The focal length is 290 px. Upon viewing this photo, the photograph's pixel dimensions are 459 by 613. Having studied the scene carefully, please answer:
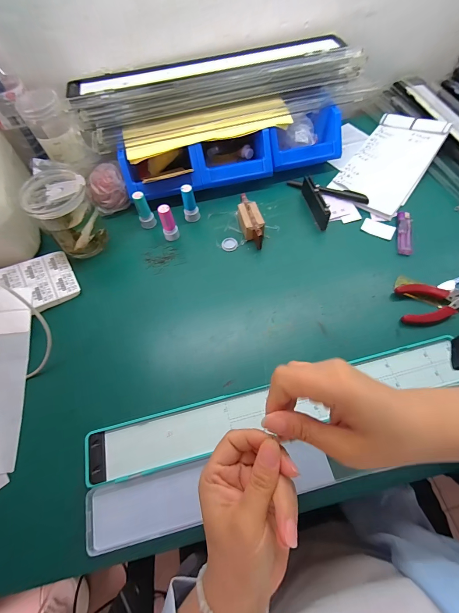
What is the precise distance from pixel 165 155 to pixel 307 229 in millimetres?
284

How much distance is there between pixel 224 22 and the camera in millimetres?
450

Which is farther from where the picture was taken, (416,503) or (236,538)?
(416,503)

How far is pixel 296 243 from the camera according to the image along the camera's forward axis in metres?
0.445

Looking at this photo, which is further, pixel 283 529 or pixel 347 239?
pixel 347 239

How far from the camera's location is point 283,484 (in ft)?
0.679

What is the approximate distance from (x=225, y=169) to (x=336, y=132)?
0.649 feet

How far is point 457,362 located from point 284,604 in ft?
0.931

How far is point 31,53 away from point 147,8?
0.597ft

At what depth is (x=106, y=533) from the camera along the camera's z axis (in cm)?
29.0

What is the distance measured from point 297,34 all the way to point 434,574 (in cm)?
70.0

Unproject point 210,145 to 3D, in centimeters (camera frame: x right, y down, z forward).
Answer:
(-3.4, -28.9, 51.4)

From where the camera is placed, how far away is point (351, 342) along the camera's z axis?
0.364 meters

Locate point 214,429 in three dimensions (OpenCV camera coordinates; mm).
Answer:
(-17, 140, 326)

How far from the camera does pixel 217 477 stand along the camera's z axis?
0.226m

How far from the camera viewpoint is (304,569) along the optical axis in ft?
1.038

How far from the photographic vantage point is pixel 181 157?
518 millimetres

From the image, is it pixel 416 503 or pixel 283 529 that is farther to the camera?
pixel 416 503

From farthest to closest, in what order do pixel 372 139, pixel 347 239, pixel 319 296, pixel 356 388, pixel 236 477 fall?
pixel 372 139, pixel 347 239, pixel 319 296, pixel 236 477, pixel 356 388

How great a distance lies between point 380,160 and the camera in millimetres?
499

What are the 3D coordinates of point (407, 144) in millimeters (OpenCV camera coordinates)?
(312, -283, 501)

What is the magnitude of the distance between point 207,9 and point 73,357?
0.555 meters

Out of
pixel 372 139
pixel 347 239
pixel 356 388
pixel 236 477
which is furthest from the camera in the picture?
pixel 372 139
